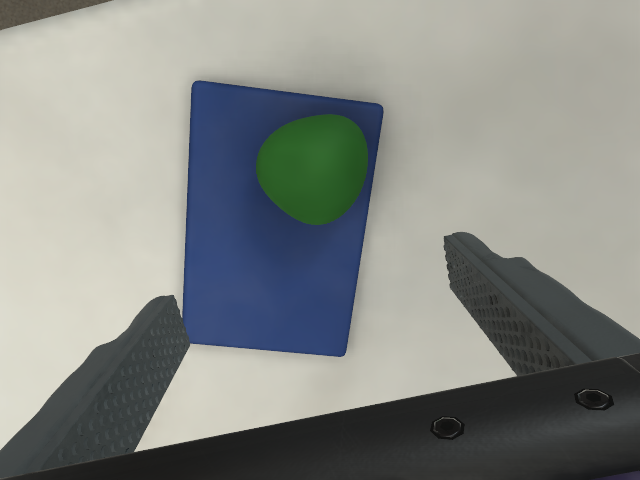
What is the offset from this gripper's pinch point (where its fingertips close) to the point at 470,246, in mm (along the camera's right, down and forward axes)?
(56, -19, -25)

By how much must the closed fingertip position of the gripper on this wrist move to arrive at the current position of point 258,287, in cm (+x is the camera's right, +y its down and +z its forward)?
(-3.2, 0.6, 7.3)

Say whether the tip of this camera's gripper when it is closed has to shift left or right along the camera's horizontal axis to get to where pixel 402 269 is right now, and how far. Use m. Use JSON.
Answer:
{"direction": "right", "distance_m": 0.052}

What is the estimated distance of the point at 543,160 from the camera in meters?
0.25

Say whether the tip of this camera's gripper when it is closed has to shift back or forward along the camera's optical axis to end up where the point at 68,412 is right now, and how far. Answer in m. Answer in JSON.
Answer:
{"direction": "back", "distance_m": 0.073}

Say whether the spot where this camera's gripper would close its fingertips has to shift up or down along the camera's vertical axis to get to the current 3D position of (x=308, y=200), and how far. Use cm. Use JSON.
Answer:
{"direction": "up", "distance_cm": 3.9}

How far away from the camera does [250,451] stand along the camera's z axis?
0.224 ft

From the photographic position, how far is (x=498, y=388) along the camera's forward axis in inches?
2.74

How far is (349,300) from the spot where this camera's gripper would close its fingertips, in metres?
0.08

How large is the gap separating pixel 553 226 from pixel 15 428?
0.36m

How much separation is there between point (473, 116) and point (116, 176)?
0.20 metres

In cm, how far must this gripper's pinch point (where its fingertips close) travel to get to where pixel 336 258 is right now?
7.2

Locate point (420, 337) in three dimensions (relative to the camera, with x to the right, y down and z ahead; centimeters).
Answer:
(6.3, 6.1, 28.0)

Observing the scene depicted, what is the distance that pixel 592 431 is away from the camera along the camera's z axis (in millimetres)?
58

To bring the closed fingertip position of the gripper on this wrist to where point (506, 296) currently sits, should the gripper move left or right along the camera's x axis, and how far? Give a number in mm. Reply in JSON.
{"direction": "right", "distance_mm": 53}

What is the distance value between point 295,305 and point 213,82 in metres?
0.13

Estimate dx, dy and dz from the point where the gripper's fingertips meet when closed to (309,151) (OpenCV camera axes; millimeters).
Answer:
(-2, -58, 5)

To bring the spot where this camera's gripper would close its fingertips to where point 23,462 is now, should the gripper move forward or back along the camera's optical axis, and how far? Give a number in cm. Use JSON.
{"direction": "back", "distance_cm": 8.9}

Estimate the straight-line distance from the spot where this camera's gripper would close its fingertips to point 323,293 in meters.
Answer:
0.08

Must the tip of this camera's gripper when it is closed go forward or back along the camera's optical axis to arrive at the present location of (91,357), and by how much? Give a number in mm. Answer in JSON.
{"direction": "back", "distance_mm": 44}
